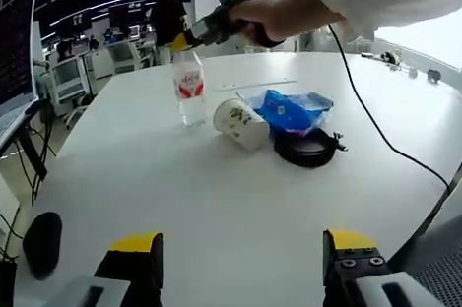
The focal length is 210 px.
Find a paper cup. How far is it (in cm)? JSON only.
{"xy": [238, 124], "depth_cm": 33.0}
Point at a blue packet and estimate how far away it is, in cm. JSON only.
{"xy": [293, 112], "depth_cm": 38.2}
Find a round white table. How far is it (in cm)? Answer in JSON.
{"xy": [217, 223], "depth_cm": 22.7}
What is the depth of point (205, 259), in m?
0.188
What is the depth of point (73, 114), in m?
2.237
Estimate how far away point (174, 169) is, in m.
0.309
